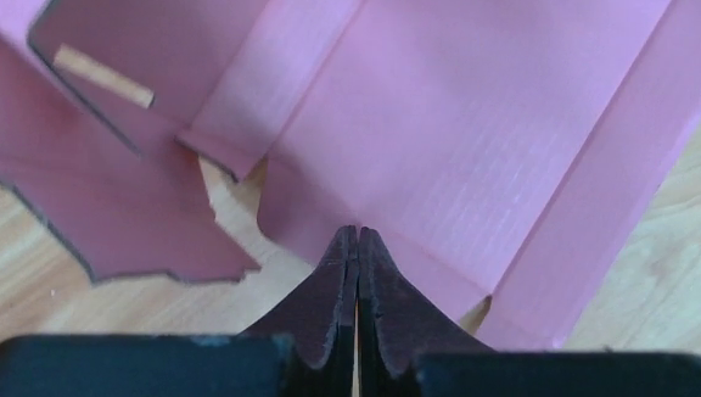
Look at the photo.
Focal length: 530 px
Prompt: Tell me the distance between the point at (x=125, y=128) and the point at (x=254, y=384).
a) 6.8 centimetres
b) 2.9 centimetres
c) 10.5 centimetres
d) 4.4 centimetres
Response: c) 10.5 centimetres

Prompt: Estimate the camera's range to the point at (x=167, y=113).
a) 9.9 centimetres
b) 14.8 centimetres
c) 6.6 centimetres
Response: b) 14.8 centimetres

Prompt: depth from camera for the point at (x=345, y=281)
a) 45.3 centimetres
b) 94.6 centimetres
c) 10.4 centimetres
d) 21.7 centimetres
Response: c) 10.4 centimetres

